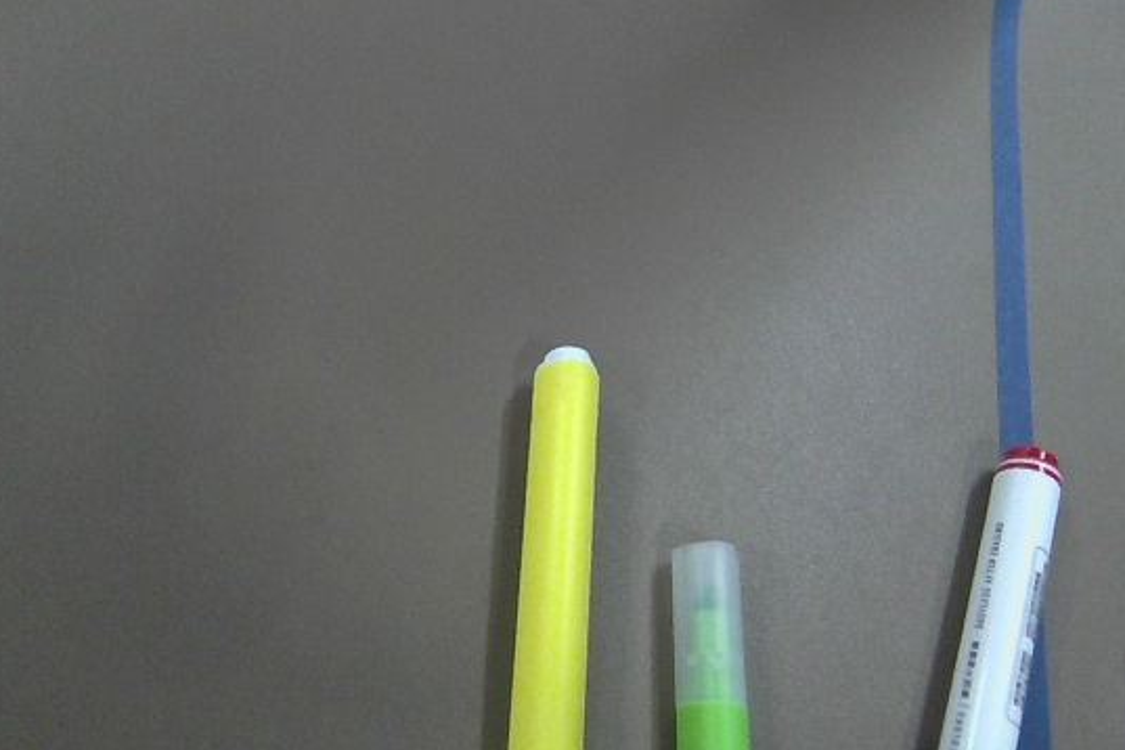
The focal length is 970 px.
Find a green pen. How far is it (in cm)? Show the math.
Pixel: (715, 738)
Endpoints: (675, 715), (748, 712)
Size in the image = √((748 - 675)² + (715 - 712)²) = 73 px
Physical size ≈ 1.5 cm
Distance from the camera = focal length · physical size / size in the image = 970 · 1.5 / 73 = 19.9 cm
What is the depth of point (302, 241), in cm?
25.0
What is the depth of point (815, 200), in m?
0.290
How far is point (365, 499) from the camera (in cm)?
22.1
